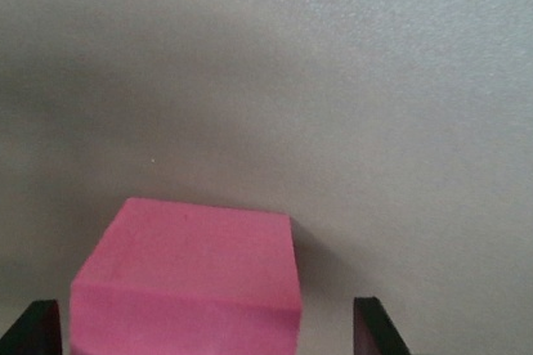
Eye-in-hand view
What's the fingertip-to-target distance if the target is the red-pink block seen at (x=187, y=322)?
approx. 4.5cm
